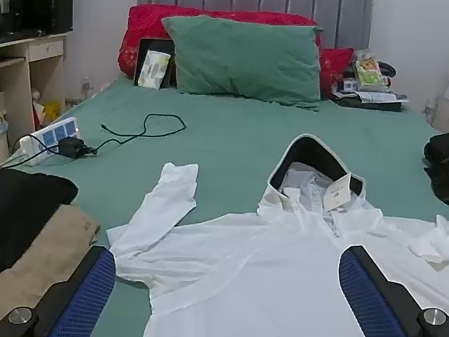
### Roughly how long would you say the green pillow is? (Unit: millimetres) Just the number.
623

### Which is more close to camera, the green pillow or the green bedsheet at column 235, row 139?
green bedsheet

